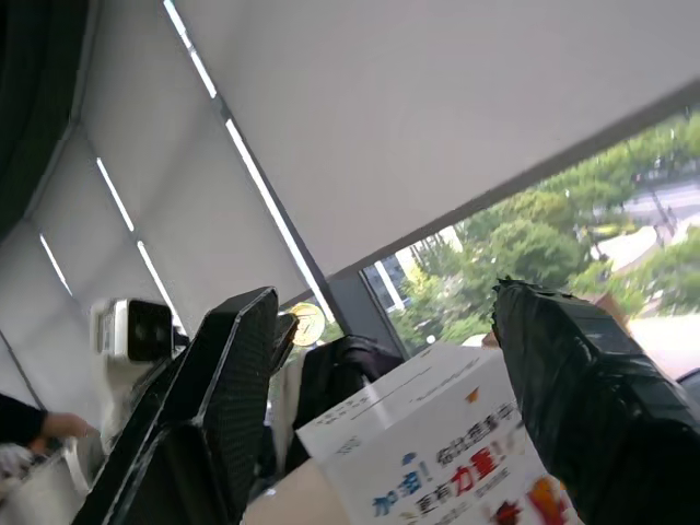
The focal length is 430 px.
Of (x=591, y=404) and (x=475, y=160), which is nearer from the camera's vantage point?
(x=591, y=404)

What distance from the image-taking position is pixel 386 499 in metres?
0.261

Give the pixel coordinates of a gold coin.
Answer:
(306, 324)

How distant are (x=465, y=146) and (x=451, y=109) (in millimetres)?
69

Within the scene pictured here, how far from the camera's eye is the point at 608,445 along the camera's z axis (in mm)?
62

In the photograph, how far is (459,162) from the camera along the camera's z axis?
787mm

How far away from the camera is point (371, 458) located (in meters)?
0.265

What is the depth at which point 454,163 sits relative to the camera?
798 mm

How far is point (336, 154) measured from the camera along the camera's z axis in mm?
1023

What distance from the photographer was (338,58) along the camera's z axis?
91.3 cm

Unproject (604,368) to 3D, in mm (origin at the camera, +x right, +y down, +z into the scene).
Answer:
(38, 15, 63)

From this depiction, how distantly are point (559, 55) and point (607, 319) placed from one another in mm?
663

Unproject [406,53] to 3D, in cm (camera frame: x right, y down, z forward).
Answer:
(11.4, -39.0, 79.2)

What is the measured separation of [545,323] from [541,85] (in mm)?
665

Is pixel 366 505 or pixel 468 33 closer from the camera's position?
pixel 366 505

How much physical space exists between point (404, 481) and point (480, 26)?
2.230 ft

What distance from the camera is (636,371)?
6.2cm

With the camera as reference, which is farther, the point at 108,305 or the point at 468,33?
the point at 468,33
